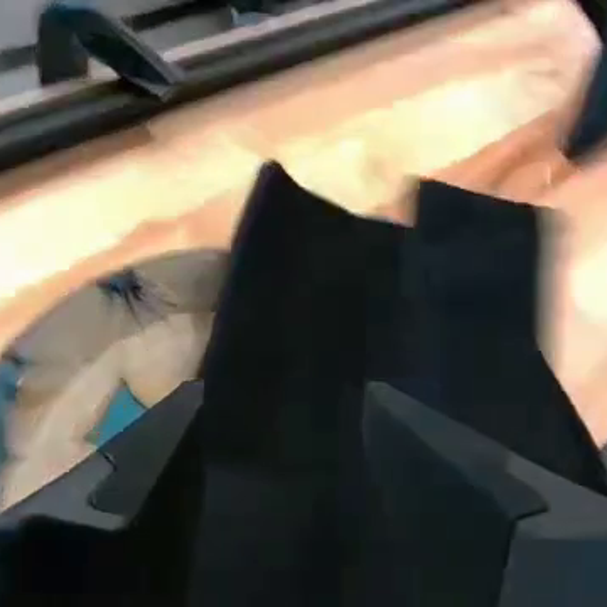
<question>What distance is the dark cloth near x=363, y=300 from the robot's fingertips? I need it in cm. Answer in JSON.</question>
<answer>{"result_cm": 16}</answer>
